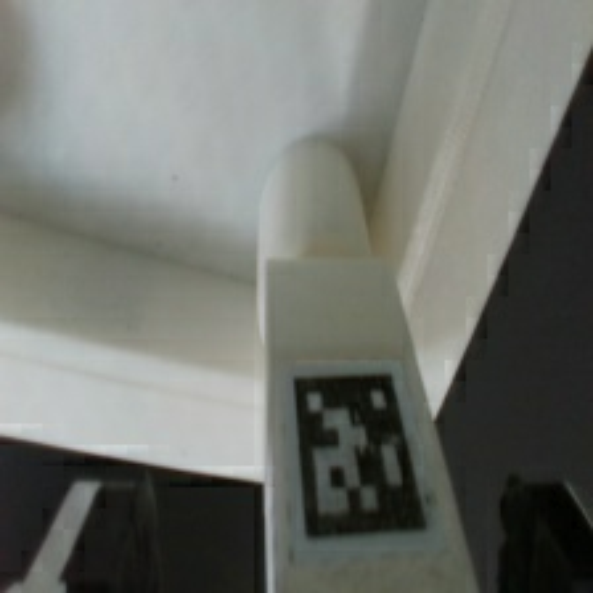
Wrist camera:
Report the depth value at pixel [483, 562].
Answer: 22.7 centimeters.
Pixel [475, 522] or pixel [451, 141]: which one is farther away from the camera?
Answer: Pixel [475, 522].
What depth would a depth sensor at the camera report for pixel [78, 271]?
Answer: 12.2 centimeters.
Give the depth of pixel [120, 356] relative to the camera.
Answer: 11.5 centimeters.
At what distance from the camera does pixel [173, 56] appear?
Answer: 11.1 centimeters.
